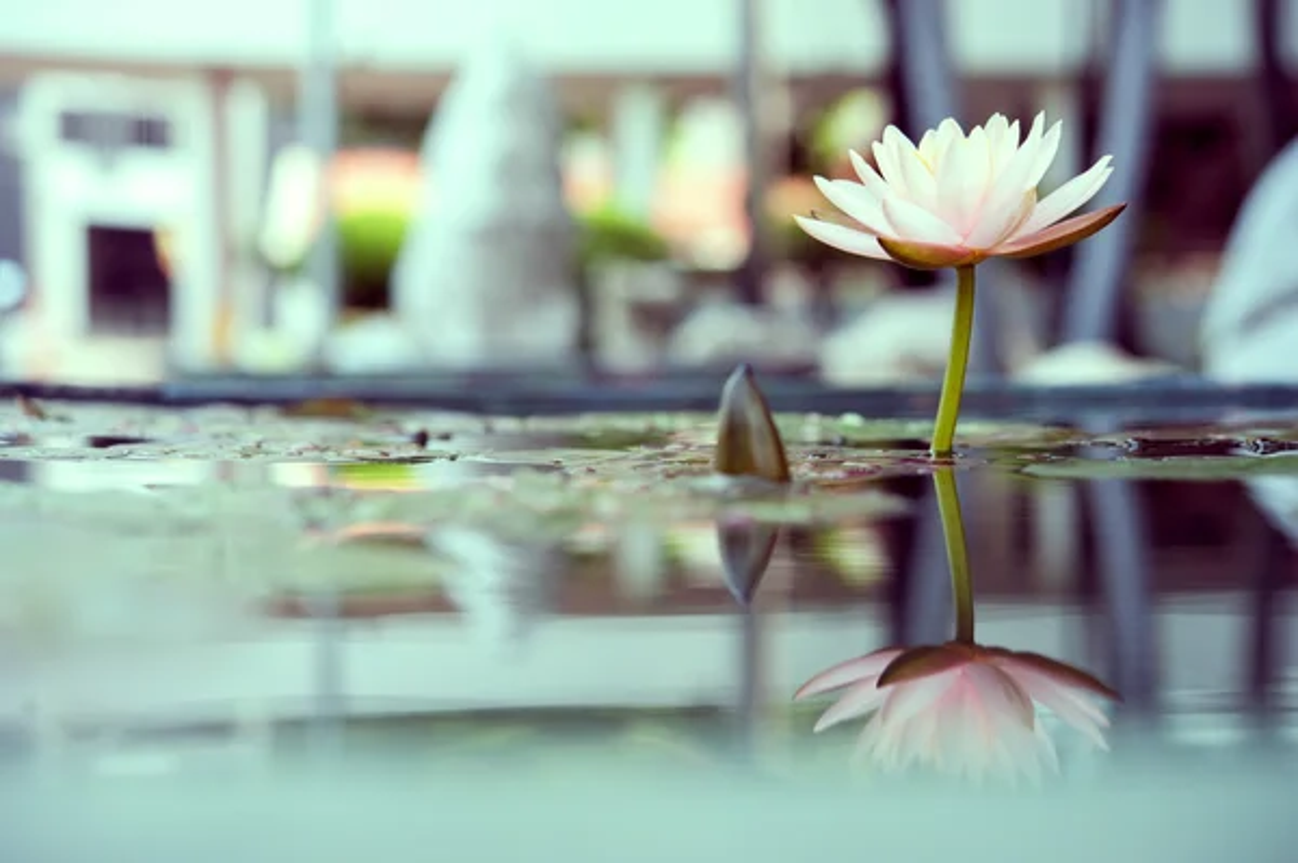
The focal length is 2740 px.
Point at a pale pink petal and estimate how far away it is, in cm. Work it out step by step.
Position in the image: (1007, 195)
Edges: (981, 247), (1043, 120)
Size in the image = sqrt((1043 - 981)^2 + (247 - 120)^2) = 141 px
Actual size ≈ 5.5 cm
Depth = focal length * actual size / size in the image = 2740 * 5.5 / 141 = 106.9 cm
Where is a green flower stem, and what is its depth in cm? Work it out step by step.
Position in the image: (955, 366)
Edges: (942, 457), (970, 267)
Size in the image = sqrt((970 - 942)^2 + (457 - 267)^2) = 192 px
Actual size ≈ 8.1 cm
Depth = focal length * actual size / size in the image = 2740 * 8.1 / 192 = 115.6 cm
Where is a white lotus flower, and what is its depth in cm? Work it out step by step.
Position in the image: (959, 197)
Edges: (799, 219), (1102, 184)
Size in the image = sqrt((1102 - 799)^2 + (219 - 184)^2) = 305 px
Actual size ≈ 11.7 cm
Depth = focal length * actual size / size in the image = 2740 * 11.7 / 305 = 105.1 cm
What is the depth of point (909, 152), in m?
1.042
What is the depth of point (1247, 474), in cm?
117.6
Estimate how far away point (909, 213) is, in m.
1.043
